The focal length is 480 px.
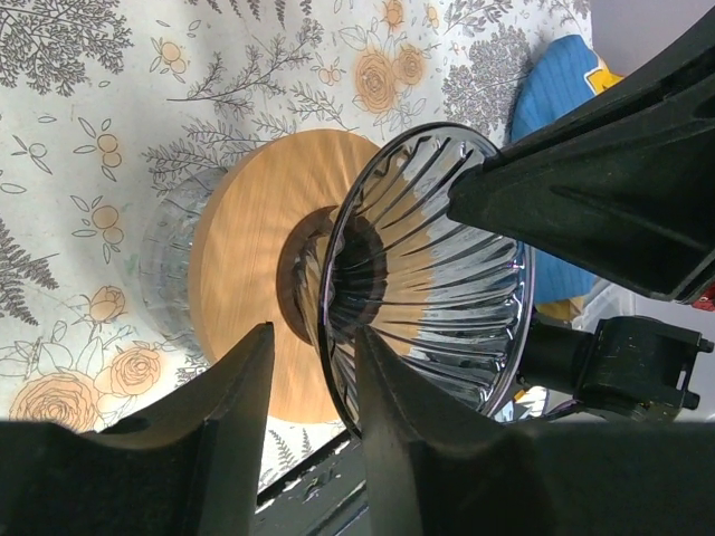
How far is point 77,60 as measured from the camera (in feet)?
0.715

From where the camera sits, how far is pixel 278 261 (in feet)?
0.582

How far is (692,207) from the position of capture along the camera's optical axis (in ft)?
0.517

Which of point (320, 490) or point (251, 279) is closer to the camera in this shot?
point (251, 279)

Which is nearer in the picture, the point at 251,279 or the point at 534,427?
the point at 534,427

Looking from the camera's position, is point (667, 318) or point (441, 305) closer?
point (441, 305)

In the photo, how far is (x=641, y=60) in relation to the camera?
61.2 cm

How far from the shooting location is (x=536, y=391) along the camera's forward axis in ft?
1.802

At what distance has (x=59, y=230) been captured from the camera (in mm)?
218

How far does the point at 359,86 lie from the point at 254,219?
0.676 feet

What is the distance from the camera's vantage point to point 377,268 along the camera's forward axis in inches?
8.33

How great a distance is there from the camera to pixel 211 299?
161mm

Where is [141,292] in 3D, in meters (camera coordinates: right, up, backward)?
(-0.115, -0.013, -0.246)

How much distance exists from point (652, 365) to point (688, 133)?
31.3 cm

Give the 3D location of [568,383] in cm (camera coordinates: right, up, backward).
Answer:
(19.0, -10.5, -44.8)

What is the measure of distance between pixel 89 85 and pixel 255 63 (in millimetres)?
97

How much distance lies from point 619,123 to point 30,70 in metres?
0.237
